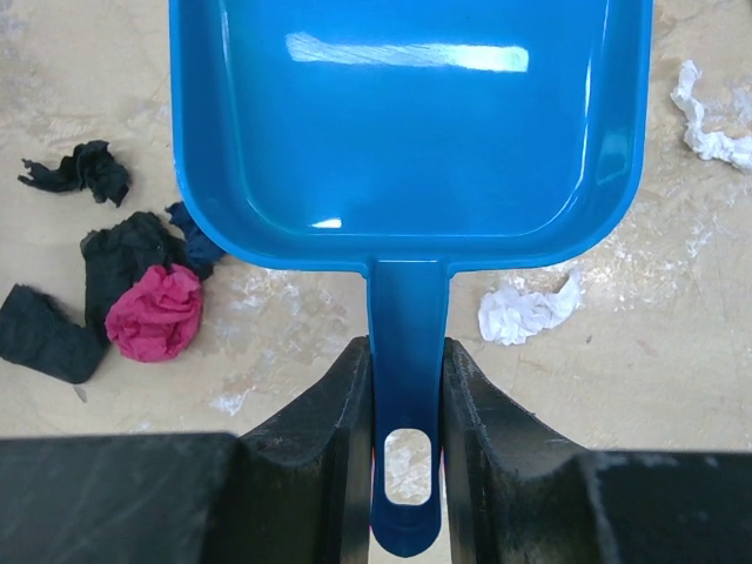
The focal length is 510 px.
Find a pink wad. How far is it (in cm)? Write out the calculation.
Location: (153, 317)
Edge pixels: (122, 353), (196, 278)
Size in pixels = sqrt((196 - 122)^2 + (353 - 278)^2) = 105 px
Actual size: about 6.9 cm
Depth = focal length * actual size / size in pixels = 510 * 6.9 / 105 = 33.5 cm
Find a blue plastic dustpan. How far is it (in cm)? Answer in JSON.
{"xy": [409, 134], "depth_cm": 13.7}
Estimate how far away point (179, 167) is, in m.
0.121
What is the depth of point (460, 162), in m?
0.138
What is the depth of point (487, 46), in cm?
13.2
